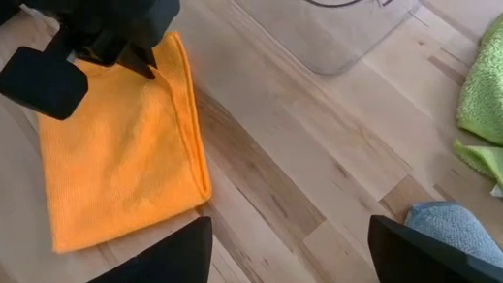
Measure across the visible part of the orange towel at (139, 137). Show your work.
Real size ≈ 15.9 cm
Edge pixels: (43, 156), (198, 126)
Apparent size = √((198 - 43)² + (156 - 126)²) = 158 px
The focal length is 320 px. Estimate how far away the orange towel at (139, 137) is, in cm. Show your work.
Depth = focal length · real size / apparent size = 320 · 15.9 / 158 = 32.2 cm
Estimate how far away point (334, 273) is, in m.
0.27
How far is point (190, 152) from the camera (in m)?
0.30
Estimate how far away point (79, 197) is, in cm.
29.9
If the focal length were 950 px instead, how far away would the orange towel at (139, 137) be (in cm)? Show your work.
Depth = focal length · real size / apparent size = 950 · 15.9 / 158 = 95.6 cm
